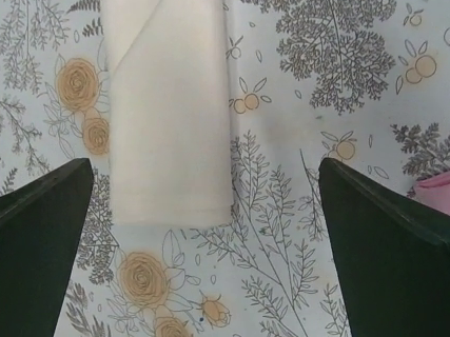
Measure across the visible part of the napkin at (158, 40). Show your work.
Real size ~ 7.7 cm
Edge pixels: (105, 45), (224, 36)
Size in the image = sqrt((224 - 105)**2 + (45 - 36)**2) = 119 px
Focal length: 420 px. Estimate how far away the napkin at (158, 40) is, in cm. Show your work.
Distance = focal length * real size / size in the image = 420 * 7.7 / 119 = 27.2 cm
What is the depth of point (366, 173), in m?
0.226
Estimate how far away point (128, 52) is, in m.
0.260
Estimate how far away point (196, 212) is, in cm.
25.4
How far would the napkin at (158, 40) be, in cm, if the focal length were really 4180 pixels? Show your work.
Distance = focal length * real size / size in the image = 4180 * 7.7 / 119 = 270.5 cm
